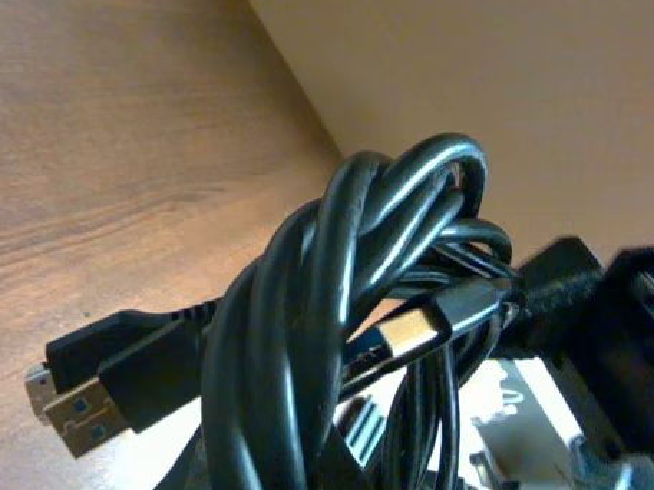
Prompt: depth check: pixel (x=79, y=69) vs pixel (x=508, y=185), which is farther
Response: Pixel (x=508, y=185) sits farther back.

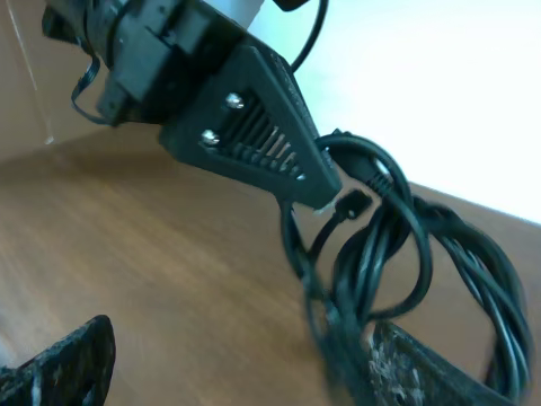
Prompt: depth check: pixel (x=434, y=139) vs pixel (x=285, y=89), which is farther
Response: Pixel (x=434, y=139) sits farther back.

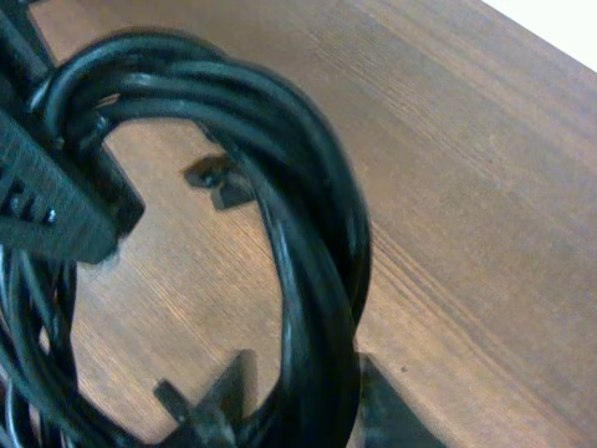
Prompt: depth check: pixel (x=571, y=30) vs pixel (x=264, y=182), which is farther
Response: Pixel (x=571, y=30) sits farther back.

